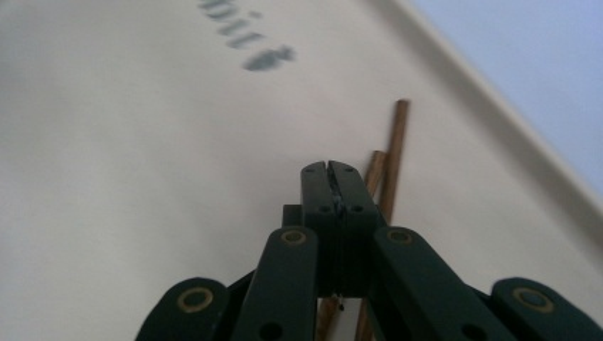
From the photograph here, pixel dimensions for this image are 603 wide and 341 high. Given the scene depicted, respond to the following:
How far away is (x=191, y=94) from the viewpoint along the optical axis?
0.431 feet

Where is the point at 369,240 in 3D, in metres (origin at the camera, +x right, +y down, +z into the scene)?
(0.017, 0.018, 0.077)

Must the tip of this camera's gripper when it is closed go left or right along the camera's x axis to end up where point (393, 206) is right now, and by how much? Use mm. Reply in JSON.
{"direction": "right", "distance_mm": 24}

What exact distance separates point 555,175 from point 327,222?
7.9 cm

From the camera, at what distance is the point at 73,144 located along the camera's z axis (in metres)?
0.141

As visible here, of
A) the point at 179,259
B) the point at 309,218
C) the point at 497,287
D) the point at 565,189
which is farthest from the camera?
the point at 179,259

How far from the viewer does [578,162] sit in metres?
0.099

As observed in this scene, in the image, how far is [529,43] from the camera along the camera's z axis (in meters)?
0.108

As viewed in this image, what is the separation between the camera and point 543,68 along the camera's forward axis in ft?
0.347

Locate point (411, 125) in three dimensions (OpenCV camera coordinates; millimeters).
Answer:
(40, -16, 112)

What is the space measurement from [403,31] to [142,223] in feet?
0.425

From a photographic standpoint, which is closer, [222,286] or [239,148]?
[222,286]

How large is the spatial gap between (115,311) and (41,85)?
0.368 feet

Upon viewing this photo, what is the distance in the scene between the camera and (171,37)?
0.445 ft

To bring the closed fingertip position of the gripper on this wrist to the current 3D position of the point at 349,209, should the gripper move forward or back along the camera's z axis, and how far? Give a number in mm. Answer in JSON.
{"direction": "back", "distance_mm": 35}

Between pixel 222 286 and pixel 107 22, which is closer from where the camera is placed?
pixel 222 286

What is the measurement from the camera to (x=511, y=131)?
0.103m

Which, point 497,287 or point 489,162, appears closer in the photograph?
point 497,287

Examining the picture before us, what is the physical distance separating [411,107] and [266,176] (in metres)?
0.060

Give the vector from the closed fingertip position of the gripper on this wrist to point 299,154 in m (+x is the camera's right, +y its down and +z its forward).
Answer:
(-0.009, -0.013, 0.007)

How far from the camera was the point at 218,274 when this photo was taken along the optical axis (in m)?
0.121

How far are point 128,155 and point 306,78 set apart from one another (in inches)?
3.31

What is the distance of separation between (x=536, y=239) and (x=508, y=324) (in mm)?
63

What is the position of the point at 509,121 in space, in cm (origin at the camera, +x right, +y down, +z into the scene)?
(7.0, -1.6, 10.3)

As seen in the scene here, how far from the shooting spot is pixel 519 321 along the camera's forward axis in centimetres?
5.1

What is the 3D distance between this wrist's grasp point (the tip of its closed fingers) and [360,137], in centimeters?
2.3

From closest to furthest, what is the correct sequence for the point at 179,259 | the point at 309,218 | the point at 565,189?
the point at 309,218 < the point at 565,189 < the point at 179,259
